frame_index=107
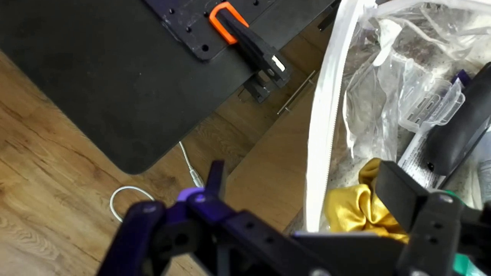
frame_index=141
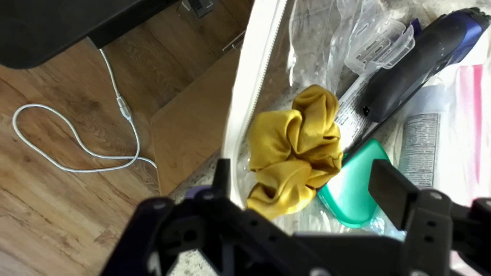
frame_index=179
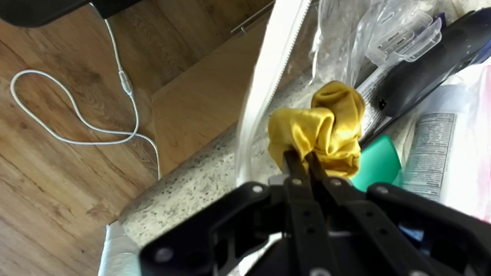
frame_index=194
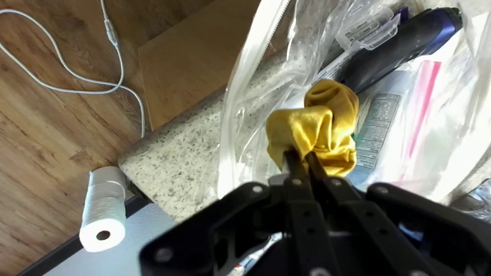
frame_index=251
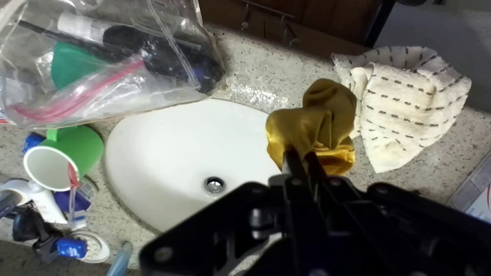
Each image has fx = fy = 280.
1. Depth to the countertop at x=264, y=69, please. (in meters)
0.407
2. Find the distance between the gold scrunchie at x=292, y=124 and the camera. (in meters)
0.159
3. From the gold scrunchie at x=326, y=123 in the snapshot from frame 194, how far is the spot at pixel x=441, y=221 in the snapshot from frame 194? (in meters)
0.071
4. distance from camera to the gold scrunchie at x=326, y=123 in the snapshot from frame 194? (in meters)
0.154
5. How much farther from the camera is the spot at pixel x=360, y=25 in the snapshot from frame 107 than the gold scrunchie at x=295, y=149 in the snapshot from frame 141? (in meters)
0.046
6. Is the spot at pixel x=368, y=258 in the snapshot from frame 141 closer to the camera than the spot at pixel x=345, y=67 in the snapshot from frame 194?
yes
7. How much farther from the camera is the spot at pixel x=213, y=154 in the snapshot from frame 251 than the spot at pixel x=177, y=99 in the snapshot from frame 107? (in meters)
0.234
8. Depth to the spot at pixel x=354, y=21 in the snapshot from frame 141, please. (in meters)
0.238
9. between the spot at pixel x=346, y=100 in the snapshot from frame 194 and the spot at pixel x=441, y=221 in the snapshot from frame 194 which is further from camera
spot at pixel x=346, y=100 in the snapshot from frame 194
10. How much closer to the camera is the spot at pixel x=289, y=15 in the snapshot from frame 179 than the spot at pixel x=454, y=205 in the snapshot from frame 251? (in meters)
0.353
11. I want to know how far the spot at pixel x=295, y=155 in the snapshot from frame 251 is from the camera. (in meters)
0.158
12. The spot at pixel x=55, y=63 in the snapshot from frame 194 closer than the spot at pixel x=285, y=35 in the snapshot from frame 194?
no
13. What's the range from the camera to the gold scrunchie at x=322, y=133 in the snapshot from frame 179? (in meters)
0.149
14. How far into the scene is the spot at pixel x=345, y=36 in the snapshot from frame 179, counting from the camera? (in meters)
0.196
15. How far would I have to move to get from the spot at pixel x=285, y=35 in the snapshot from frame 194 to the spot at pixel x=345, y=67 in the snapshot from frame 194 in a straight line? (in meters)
0.106
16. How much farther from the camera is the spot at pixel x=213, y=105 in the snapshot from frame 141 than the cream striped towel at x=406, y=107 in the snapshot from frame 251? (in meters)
0.158
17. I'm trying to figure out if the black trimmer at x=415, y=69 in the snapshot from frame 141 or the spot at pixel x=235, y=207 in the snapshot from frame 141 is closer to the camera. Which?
spot at pixel x=235, y=207 in the snapshot from frame 141
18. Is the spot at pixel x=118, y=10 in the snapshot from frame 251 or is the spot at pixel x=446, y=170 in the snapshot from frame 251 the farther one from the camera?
spot at pixel x=446, y=170 in the snapshot from frame 251
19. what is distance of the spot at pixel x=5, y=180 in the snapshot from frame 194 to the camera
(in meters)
1.032
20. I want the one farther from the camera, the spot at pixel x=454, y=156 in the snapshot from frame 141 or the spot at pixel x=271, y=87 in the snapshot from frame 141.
spot at pixel x=454, y=156 in the snapshot from frame 141
